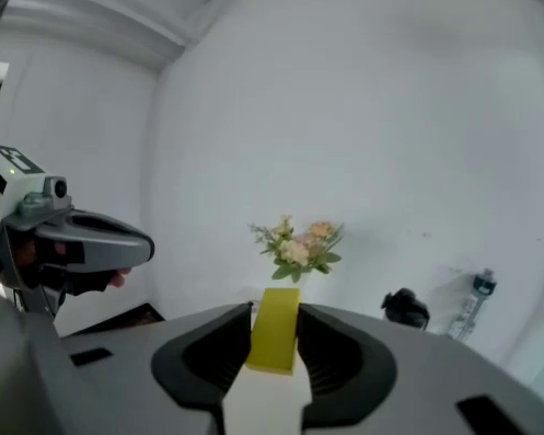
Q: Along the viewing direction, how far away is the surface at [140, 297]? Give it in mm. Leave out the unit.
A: 1076
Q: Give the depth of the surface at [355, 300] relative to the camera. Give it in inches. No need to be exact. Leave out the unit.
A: 17
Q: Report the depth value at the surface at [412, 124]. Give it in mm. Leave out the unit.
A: 322
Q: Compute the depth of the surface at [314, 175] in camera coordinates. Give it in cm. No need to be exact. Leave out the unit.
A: 46
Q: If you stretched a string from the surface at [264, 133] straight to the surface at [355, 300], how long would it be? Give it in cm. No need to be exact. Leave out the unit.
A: 61
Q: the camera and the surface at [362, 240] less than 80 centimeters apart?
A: yes
